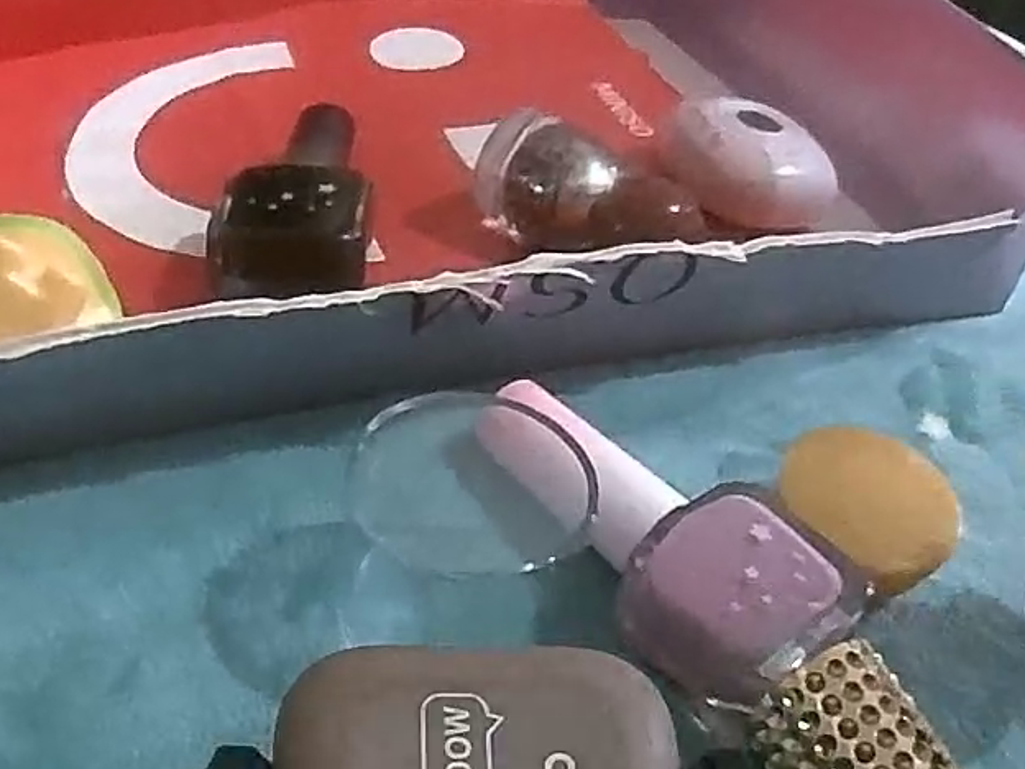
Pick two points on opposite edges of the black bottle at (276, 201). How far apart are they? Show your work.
Actual size ≈ 3.4 cm
Endpoints: (217, 203), (370, 199)
Size in pixels = √((370 - 217)² + (203 - 199)²) = 153 px
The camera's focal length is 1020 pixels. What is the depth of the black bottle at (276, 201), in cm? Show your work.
Depth = focal length × actual size / size in pixels = 1020 × 3.4 / 153 = 22.7 cm
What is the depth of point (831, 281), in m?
0.214
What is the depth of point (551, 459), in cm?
18.2
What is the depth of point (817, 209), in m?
0.254
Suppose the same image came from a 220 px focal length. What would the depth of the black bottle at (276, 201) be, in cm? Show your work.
Depth = focal length × actual size / size in pixels = 220 × 3.4 / 153 = 4.9 cm
